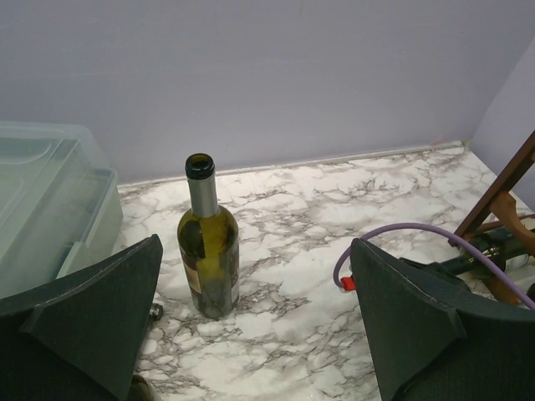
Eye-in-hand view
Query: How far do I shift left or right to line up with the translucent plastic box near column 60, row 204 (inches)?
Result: 10.4 in left
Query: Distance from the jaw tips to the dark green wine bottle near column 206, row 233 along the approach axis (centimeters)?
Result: 13.2 cm
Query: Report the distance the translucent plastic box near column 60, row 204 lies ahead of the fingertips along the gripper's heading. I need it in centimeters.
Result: 19.0 cm
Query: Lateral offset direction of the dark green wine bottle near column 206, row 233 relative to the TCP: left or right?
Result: Left
